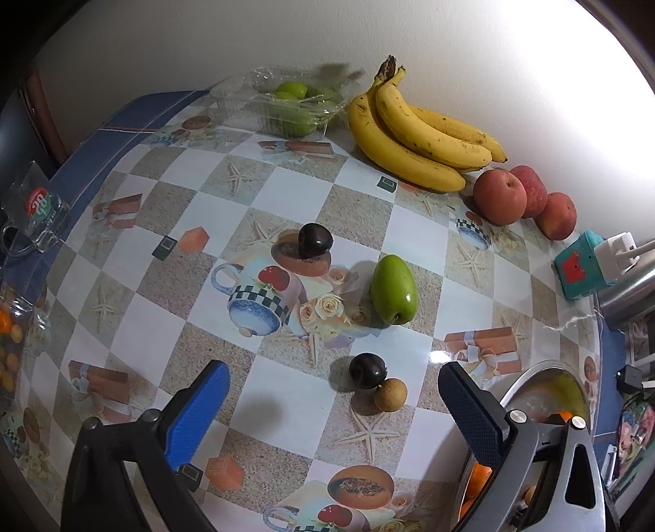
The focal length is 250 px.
Width-wise, the small dark plum near (367,368) comes in at 1.0 inches.
